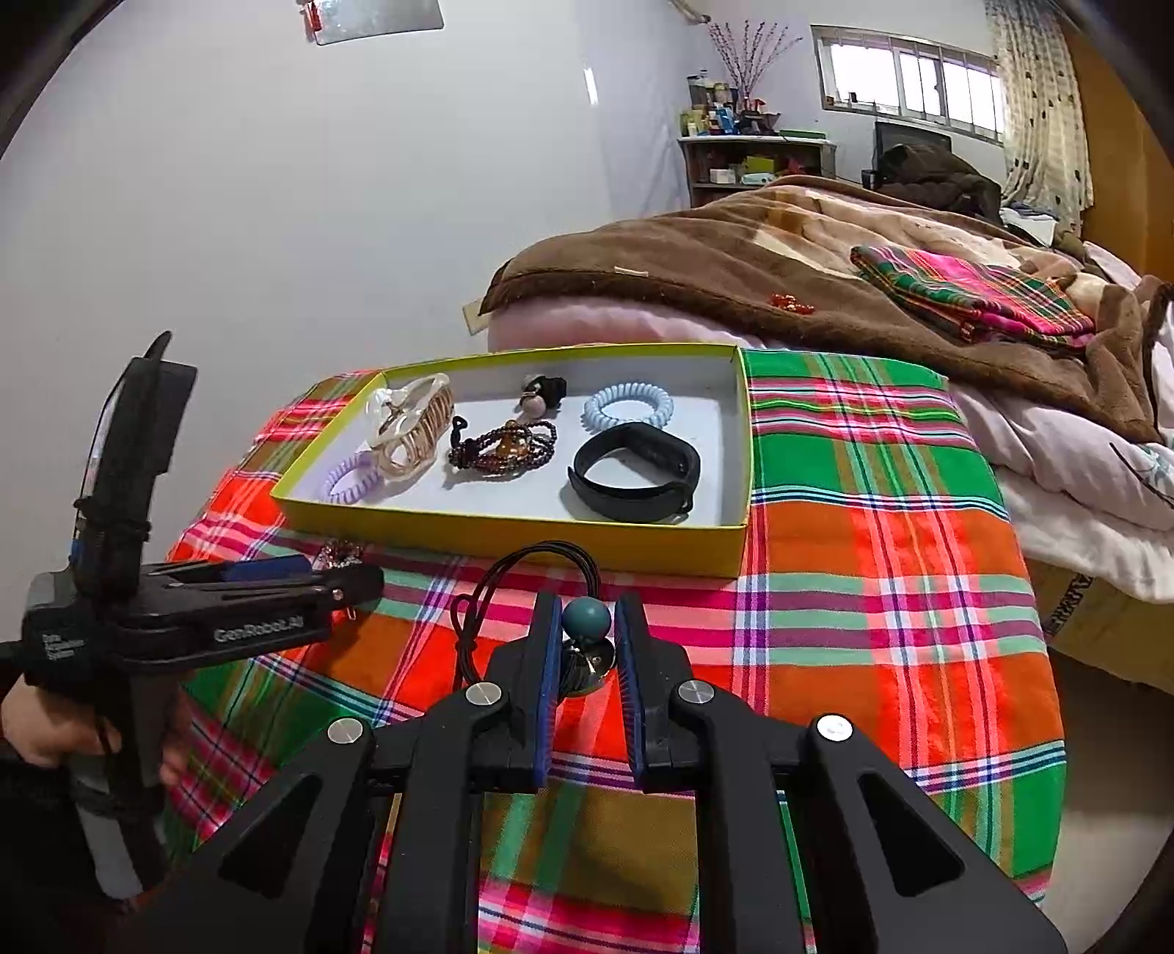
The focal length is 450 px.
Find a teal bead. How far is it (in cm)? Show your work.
Position in the image: (585, 617)
Endpoints: (586, 596), (586, 643)
Size in the image = 643 - 596 = 47 px
True size: about 1.2 cm
Distance from the camera = focal length * true size / size in the image = 450 * 1.2 / 47 = 11.5 cm
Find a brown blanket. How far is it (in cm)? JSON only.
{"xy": [719, 260], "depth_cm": 48.3}
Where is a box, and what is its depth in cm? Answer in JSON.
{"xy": [401, 521], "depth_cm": 21.0}
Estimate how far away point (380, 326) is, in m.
0.983
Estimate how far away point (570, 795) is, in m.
0.130
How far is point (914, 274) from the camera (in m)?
0.459
